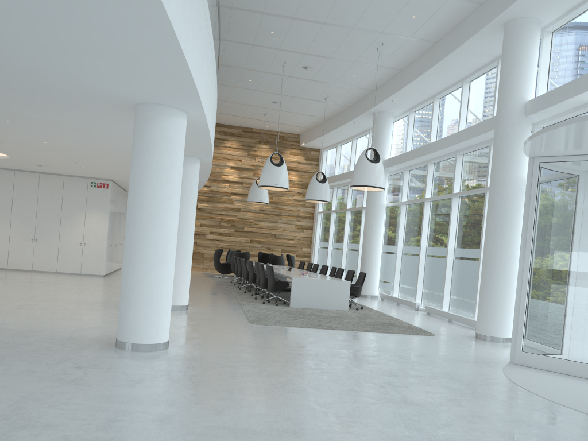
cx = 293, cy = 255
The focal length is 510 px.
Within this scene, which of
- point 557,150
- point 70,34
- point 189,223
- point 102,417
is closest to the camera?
point 102,417

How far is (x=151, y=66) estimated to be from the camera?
195 inches

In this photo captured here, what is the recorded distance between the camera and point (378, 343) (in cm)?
843

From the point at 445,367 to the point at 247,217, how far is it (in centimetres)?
1709

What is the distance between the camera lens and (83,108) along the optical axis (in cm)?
689

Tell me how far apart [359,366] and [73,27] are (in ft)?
16.1

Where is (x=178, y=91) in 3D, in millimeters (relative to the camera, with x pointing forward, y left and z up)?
(5689, 1293, 1841)

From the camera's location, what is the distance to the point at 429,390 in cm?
571

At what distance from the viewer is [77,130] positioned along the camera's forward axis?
27.8 ft

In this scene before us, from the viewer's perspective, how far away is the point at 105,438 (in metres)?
3.63

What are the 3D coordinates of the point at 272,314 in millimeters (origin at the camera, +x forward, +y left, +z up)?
(10692, 452, -1243)

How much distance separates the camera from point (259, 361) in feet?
21.1

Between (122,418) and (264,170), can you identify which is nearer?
(122,418)

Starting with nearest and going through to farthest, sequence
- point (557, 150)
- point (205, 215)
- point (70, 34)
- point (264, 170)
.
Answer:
point (70, 34) → point (557, 150) → point (264, 170) → point (205, 215)

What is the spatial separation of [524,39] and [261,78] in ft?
28.3

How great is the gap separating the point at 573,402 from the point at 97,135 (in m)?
8.14

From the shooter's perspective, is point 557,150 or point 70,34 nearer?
point 70,34

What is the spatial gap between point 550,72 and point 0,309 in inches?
431

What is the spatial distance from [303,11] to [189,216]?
5.29 metres

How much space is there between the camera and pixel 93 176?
15687 millimetres

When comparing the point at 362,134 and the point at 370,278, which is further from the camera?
the point at 362,134

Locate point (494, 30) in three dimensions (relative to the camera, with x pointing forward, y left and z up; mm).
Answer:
(10232, -4032, 4522)

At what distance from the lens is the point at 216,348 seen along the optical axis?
694 cm
